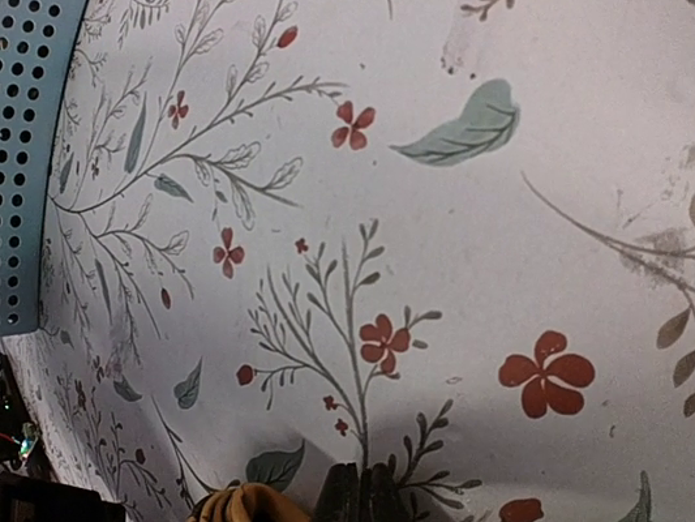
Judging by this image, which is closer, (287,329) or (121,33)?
(287,329)

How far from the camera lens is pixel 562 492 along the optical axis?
7.0 cm

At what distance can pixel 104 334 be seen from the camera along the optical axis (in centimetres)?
19.3

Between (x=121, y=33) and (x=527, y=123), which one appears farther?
(x=121, y=33)

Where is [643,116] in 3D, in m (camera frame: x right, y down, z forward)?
(0.050, -0.024, 0.061)

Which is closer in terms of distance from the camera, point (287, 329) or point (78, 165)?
point (287, 329)

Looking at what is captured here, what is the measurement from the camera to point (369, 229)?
0.319 ft

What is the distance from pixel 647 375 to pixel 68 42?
0.349 metres

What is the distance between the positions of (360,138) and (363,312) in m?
0.039

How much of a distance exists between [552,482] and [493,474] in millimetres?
12

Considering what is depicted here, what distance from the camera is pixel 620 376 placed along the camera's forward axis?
65mm

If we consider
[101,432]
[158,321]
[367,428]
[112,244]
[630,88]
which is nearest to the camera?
[630,88]

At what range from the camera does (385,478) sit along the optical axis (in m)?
0.083

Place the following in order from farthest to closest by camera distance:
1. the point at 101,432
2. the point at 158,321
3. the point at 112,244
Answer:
the point at 101,432 > the point at 112,244 > the point at 158,321

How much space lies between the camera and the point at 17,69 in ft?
0.723

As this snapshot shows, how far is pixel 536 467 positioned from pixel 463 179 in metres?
0.058

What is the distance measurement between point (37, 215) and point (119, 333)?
0.157 m

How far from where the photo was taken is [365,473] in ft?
0.315

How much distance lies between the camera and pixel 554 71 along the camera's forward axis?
0.233 feet

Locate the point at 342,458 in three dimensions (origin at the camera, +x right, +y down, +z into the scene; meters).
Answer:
(-0.001, 0.049, 0.103)

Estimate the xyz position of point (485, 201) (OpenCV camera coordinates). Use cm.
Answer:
(2.6, -1.1, 8.1)

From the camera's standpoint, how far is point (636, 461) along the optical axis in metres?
0.062

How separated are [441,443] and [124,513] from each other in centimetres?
17.4
